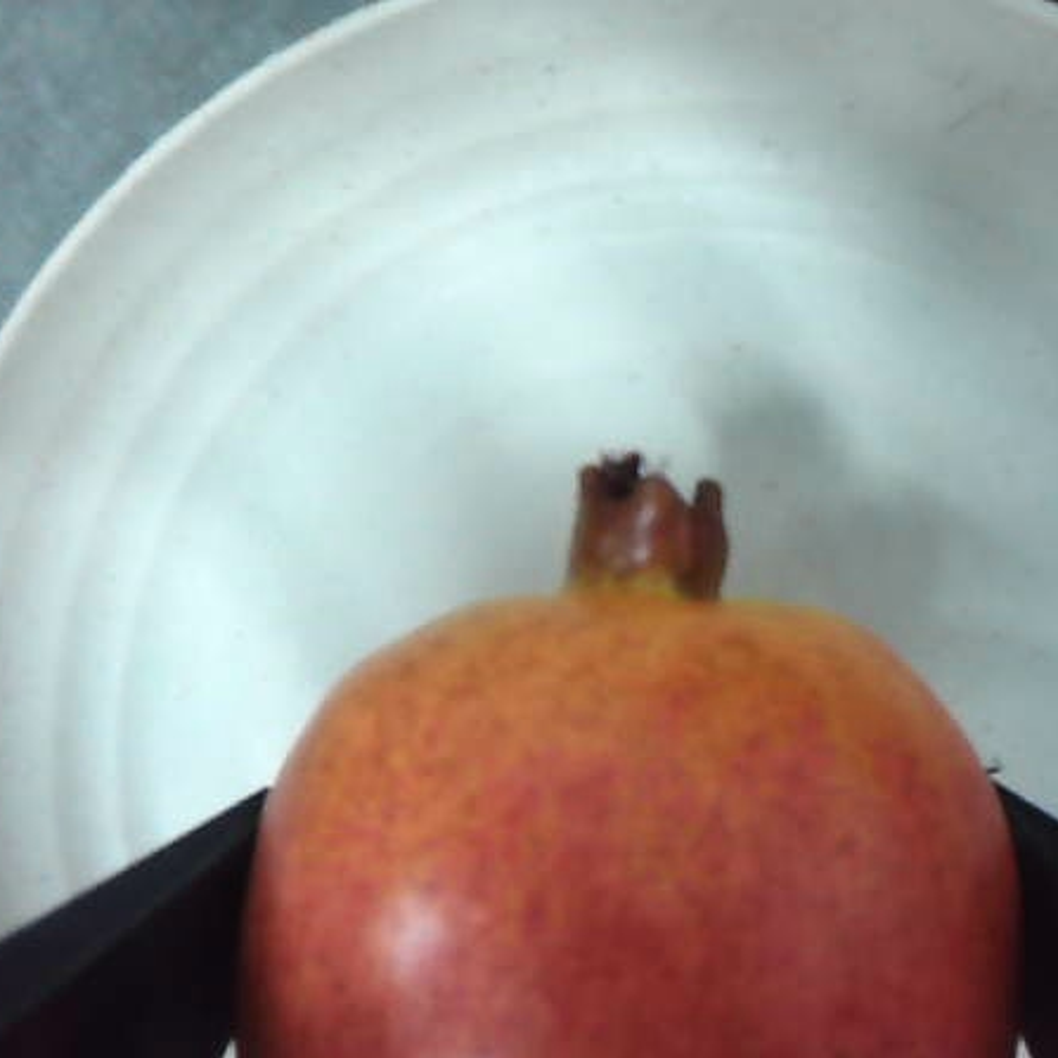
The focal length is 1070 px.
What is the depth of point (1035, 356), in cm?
13.8
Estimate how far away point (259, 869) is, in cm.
9.7
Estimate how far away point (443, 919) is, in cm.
8.0
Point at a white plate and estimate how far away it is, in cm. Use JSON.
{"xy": [995, 308], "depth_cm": 13.8}
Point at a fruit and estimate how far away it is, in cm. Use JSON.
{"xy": [633, 853], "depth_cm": 8.0}
